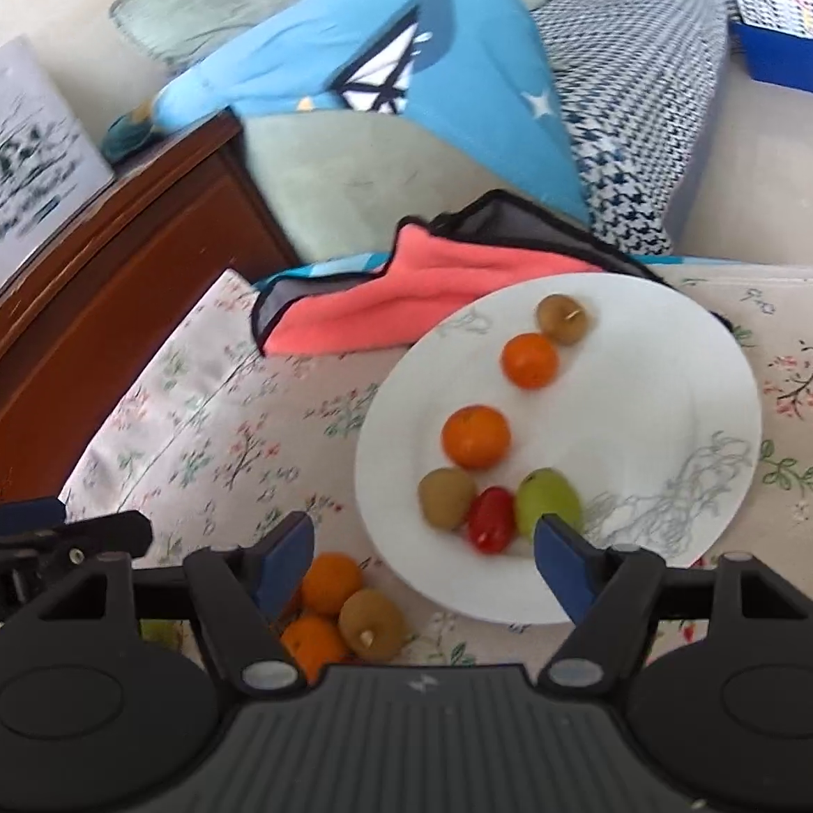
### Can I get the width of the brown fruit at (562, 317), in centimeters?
approx. 3.0 centimeters

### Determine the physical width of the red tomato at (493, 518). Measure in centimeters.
approx. 2.0 centimeters

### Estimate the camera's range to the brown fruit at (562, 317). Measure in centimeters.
approx. 26.4 centimeters

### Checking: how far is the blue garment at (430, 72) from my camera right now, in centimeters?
approx. 29.9 centimeters

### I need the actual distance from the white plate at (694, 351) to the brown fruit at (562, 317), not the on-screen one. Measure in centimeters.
approx. 7.2 centimeters

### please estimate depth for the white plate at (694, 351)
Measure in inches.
approx. 9.2 inches

